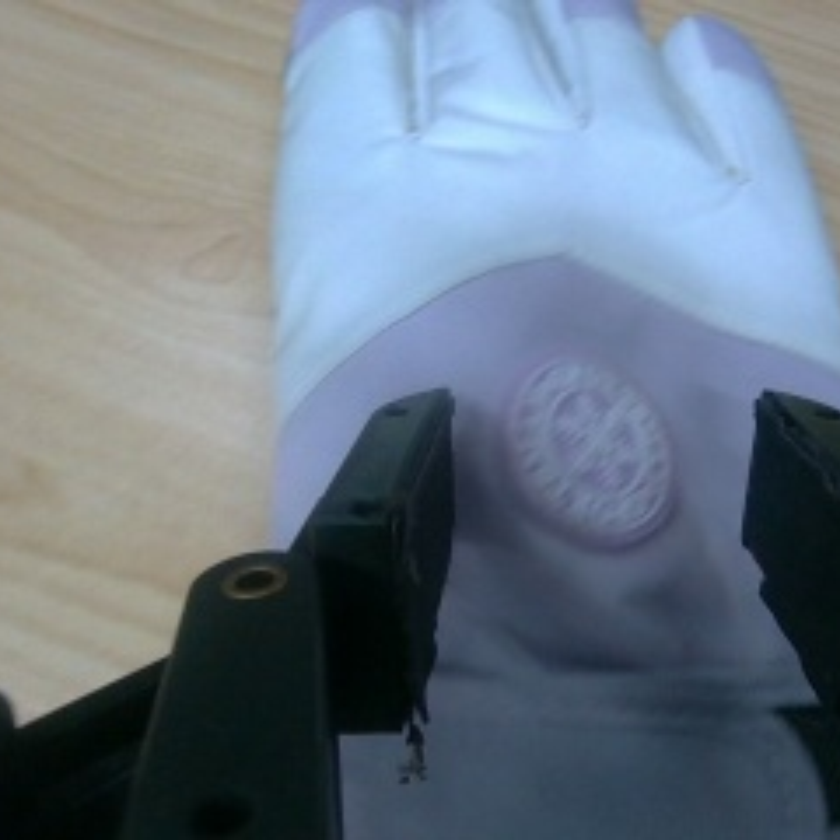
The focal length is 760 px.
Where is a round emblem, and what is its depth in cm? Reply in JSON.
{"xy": [593, 453], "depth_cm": 9.8}
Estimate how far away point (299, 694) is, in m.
0.055
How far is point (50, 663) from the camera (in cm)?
13.1
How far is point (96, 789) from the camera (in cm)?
5.9
